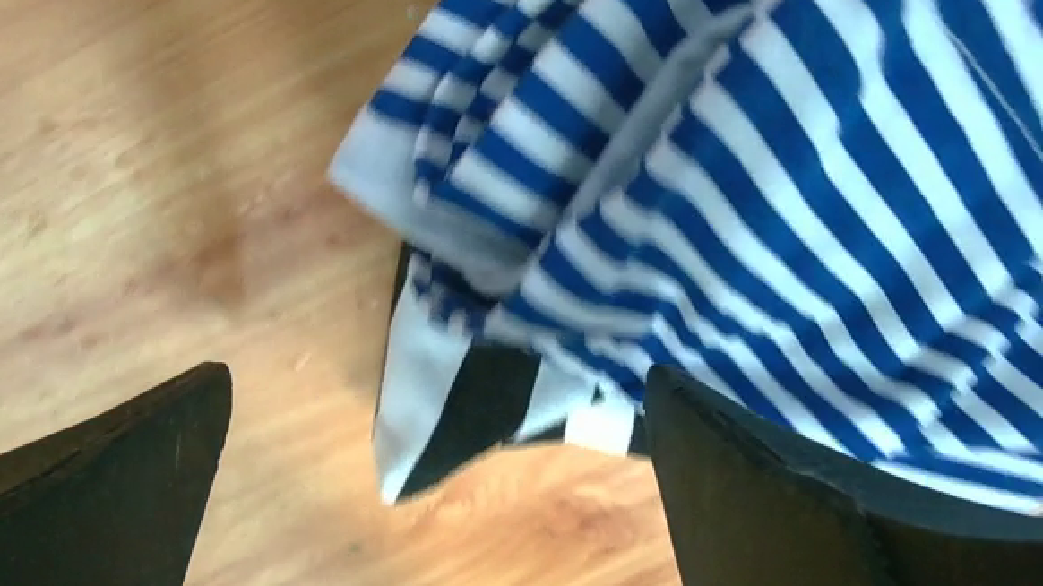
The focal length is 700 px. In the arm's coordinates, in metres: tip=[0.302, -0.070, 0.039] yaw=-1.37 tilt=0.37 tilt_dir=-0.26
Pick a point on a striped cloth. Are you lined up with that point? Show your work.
Striped cloth: pixel (714, 129)
Spot straight below the gripper: (434, 382)
Offset right in the picture ≈ 0.037 m
Offset up in the picture ≈ 0.062 m
Picture right, in the arm's axes = (cos(yaw), sin(yaw)) = (cos(-1.37), sin(-1.37)) = (0.199, -0.980)
Picture up, in the arm's axes = (-sin(yaw), cos(yaw)) = (0.980, 0.199)
Move = offset right × picture right + offset up × picture up = 0.037 × (0.199, -0.980) + 0.062 × (0.980, 0.199) = (0.068, -0.024) m
Target = tip + move = (0.302, -0.070) + (0.068, -0.024) = (0.370, -0.094) m
Length of the move = √(0.068² + (-0.024)²) = 0.072 m
Lined up (within 0.02 m)? 0.072 ≥ 0.02, so no
